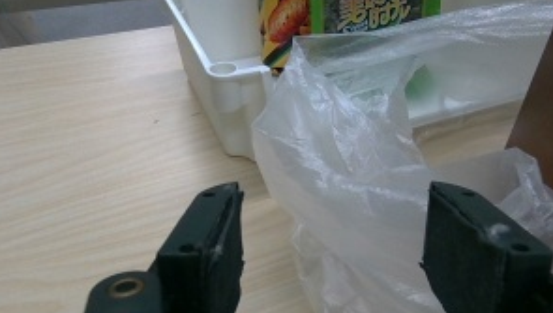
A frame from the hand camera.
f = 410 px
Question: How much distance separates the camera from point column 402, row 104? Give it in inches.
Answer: 8.1 inches

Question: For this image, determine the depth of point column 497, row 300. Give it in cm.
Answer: 6.6 centimeters

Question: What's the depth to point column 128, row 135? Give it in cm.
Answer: 33.3 centimeters

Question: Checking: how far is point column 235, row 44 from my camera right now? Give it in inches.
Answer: 16.5 inches

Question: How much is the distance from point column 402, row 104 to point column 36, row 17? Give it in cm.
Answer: 243.5 centimeters

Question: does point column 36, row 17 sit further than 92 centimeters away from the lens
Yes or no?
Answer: Yes

